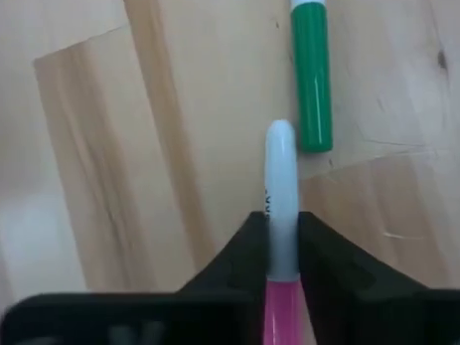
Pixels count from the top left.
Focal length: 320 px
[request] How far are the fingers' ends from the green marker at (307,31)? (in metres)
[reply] 0.060m
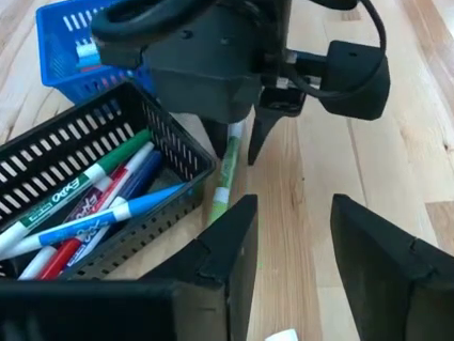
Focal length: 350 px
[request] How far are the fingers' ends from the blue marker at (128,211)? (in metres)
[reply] 0.162m
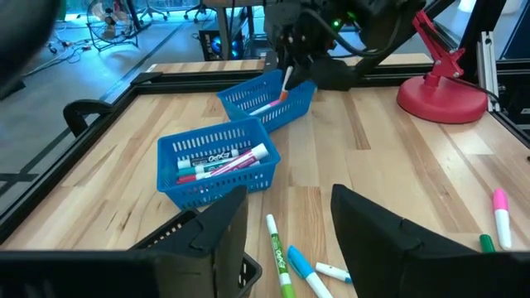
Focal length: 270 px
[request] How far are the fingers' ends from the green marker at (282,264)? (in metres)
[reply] 0.196m
